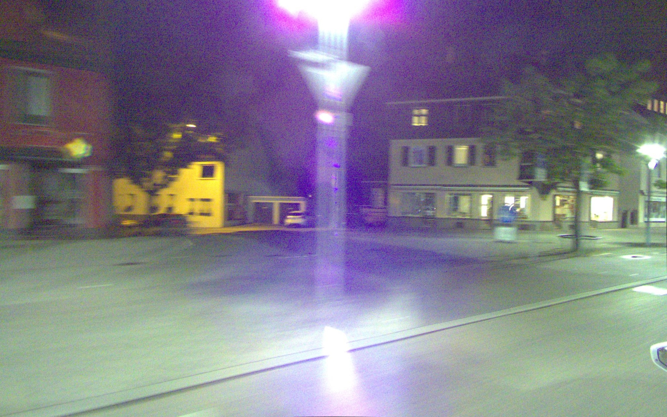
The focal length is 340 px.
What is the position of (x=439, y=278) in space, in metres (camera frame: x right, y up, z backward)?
(2.22, -1.38, -7.31)

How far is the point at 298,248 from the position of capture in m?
12.1

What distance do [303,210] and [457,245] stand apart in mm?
17806

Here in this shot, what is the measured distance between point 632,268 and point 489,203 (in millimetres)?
17621

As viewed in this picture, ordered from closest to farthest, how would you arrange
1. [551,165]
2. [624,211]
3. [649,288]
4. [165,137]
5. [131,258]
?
[649,288]
[131,258]
[551,165]
[165,137]
[624,211]

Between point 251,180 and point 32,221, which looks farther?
point 251,180

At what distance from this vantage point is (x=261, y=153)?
38.5 m

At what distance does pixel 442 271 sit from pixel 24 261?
406 inches

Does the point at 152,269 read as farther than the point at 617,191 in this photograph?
No

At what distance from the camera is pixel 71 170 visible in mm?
15114

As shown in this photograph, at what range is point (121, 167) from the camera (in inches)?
613

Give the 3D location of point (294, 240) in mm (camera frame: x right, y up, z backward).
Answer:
(-1818, -1247, -14776)

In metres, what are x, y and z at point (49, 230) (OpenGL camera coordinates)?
(-10.77, -0.72, -12.87)

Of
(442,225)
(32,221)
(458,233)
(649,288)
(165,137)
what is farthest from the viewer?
(442,225)

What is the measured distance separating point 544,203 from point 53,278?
27365mm

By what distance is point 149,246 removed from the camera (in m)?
11.6

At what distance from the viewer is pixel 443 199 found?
2622cm

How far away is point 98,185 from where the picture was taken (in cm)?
1310

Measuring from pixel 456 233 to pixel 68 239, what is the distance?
699 inches

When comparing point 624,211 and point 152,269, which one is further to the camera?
point 624,211

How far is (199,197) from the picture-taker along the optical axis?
31701mm

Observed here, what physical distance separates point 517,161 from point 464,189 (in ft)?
13.4

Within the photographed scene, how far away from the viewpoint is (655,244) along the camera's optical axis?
49.8 feet
